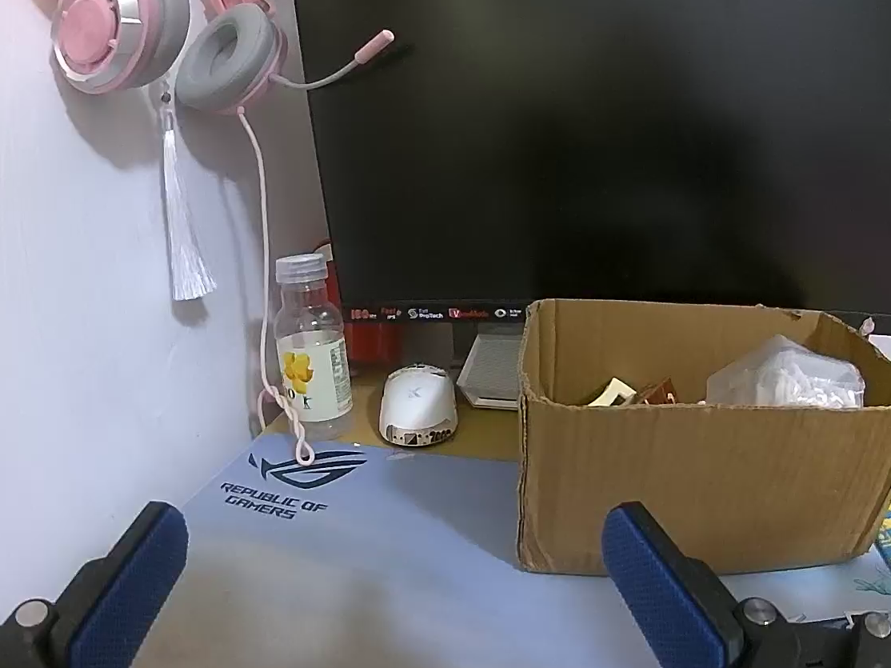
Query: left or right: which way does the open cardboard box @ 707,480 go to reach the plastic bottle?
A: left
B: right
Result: A
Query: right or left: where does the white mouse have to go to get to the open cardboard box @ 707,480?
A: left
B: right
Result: B
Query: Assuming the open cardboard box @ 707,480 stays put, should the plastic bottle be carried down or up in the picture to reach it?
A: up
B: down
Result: B
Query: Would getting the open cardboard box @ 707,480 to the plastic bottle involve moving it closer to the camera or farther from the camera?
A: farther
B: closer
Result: A
